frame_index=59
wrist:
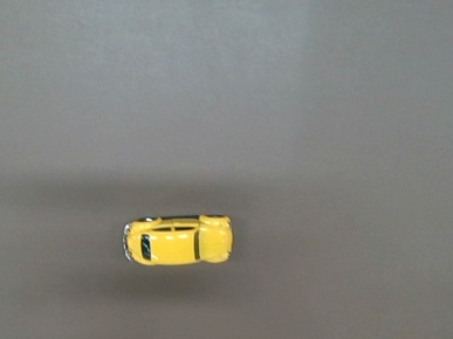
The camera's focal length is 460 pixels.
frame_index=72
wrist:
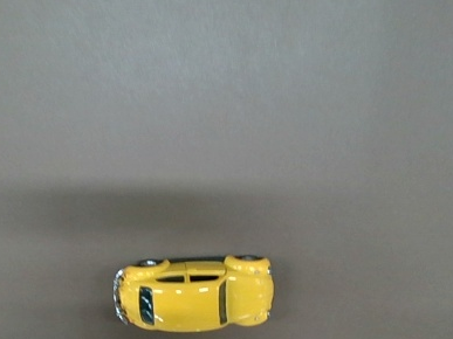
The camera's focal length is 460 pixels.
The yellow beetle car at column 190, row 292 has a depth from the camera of 29 centimeters.
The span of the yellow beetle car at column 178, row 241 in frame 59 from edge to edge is 5 centimeters.
